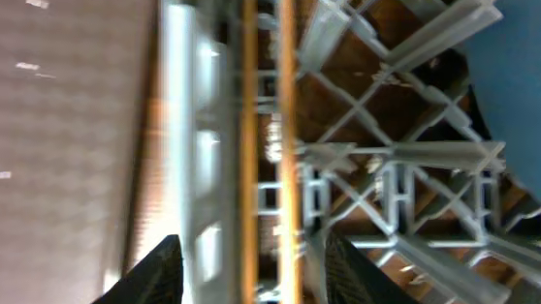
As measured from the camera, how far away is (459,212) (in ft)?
0.609

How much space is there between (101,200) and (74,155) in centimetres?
3.5

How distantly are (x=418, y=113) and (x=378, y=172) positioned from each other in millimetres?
49

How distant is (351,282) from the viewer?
0.237ft

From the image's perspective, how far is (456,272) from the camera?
0.133 metres

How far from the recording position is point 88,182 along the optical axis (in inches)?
7.92

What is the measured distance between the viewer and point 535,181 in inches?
5.20

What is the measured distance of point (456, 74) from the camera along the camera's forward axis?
0.197 metres

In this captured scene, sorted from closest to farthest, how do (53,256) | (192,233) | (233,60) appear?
(192,233) < (233,60) < (53,256)

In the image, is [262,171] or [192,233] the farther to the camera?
[262,171]

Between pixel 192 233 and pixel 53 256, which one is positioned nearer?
pixel 192 233

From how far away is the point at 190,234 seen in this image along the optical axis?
104mm

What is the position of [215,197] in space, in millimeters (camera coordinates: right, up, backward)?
(-24, -20, -139)

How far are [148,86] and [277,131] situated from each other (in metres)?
0.091

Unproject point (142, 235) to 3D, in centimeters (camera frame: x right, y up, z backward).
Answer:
(-8.5, -5.5, -20.4)

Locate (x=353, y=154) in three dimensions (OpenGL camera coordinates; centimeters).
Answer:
(4.9, -0.1, -19.0)

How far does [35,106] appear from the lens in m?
0.200

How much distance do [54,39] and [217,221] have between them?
0.172m

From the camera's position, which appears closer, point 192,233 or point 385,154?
point 192,233

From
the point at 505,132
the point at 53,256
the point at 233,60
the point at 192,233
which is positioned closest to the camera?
the point at 192,233

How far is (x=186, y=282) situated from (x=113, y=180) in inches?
4.92

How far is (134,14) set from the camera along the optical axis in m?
0.201

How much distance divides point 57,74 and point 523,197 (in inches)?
11.82
